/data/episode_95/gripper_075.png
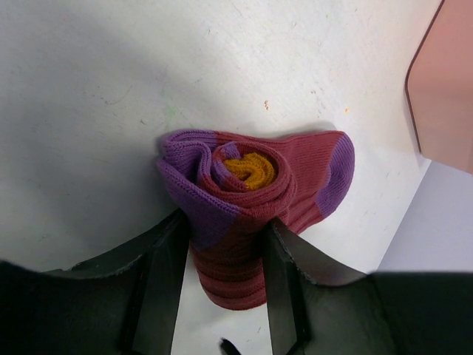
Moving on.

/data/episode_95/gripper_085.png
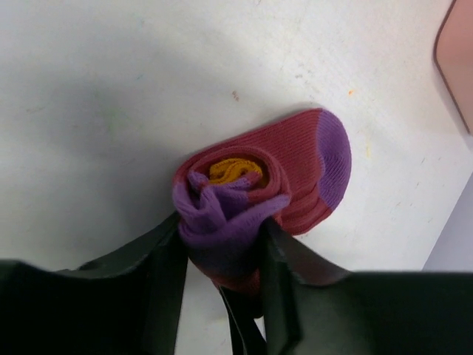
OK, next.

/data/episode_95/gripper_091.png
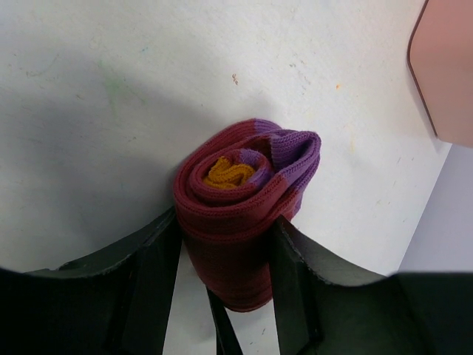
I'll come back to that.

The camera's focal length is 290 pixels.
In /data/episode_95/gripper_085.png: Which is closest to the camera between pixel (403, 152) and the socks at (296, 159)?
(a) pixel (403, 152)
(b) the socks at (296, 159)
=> (b)
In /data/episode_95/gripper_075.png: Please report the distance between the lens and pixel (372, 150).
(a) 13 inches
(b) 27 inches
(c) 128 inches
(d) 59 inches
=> (a)
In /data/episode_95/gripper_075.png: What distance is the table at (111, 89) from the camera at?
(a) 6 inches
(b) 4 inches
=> (b)
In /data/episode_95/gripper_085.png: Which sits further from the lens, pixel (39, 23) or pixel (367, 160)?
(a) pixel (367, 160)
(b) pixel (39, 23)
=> (a)
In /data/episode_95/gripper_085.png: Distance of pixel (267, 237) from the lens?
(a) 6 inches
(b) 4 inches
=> (b)
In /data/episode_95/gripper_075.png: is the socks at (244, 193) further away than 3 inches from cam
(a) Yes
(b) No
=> (a)
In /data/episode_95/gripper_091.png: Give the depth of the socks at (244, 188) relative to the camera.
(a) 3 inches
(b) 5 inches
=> (b)
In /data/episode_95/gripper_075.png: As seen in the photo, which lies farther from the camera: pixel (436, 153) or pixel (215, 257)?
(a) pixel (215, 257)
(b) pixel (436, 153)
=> (b)
